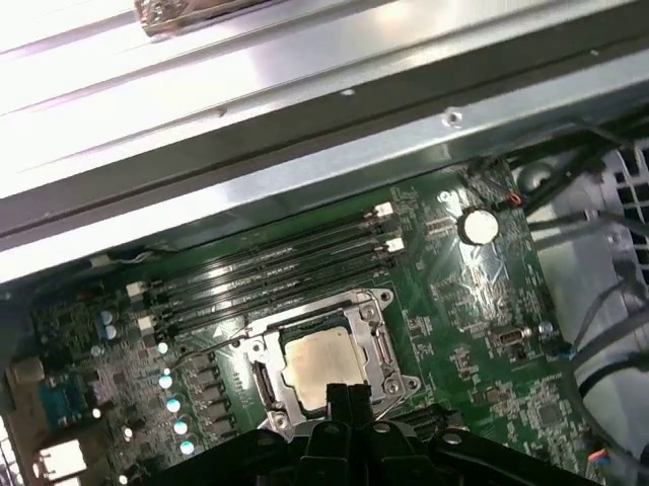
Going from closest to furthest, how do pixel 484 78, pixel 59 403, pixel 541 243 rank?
pixel 484 78 < pixel 59 403 < pixel 541 243

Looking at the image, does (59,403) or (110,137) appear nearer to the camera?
(59,403)

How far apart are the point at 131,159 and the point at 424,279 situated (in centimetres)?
18.8

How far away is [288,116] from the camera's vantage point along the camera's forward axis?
92 millimetres

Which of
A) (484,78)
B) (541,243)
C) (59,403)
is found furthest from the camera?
(541,243)

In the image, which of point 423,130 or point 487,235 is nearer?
point 423,130

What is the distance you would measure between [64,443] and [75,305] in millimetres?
77

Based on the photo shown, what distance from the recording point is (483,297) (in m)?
0.243

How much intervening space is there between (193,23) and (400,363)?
0.844 feet

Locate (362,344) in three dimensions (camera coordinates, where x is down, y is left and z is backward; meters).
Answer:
(0.057, -0.024, -0.235)

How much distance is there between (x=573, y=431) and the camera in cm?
24.4

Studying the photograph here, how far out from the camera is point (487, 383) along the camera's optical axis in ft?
0.799

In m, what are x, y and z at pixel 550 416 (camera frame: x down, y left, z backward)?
(0.104, -0.140, -0.244)

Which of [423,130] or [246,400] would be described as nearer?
[423,130]

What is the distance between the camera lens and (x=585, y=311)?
0.843 feet

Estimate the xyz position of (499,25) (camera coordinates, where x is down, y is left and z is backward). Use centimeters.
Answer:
(-14.9, -11.9, -26.7)

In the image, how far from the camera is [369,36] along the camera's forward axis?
10.55 inches

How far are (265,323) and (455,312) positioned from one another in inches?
4.53

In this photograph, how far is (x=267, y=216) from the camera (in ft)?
0.734

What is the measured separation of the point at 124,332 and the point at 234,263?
79 millimetres

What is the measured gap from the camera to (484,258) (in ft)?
0.797

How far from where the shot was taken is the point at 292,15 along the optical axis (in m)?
0.267

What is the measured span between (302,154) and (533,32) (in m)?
0.061
